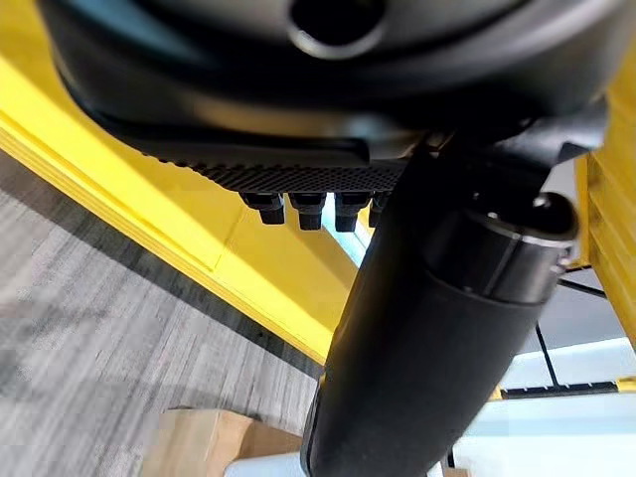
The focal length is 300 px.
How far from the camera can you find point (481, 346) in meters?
0.076

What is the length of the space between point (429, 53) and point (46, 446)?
0.759 metres

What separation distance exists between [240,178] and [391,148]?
0.047m

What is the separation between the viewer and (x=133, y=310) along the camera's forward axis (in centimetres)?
67.5

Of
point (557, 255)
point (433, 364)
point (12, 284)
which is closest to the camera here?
point (557, 255)

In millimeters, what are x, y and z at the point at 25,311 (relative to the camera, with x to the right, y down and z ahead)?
(-539, 108, 518)

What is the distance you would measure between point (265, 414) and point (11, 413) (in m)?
0.613

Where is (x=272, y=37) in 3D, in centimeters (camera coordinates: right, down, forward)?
(-1.0, -3.4, 4.8)

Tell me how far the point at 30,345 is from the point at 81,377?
104 millimetres

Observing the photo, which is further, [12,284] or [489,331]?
[12,284]

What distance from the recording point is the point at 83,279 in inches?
23.95

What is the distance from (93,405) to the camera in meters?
0.568

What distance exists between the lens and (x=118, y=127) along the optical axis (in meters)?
0.067

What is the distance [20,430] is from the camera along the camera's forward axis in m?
0.469

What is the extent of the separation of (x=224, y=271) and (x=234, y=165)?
64.6 centimetres

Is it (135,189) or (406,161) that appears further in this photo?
(135,189)

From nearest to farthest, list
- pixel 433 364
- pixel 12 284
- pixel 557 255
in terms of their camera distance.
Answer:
pixel 557 255, pixel 433 364, pixel 12 284

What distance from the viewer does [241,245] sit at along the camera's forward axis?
29.57 inches

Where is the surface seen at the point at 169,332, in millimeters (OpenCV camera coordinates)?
(-398, 201, 731)

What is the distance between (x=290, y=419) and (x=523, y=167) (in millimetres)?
1149

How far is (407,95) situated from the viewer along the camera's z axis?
0.177 feet

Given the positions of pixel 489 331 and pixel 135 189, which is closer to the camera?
pixel 489 331

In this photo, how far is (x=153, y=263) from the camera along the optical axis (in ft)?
2.433
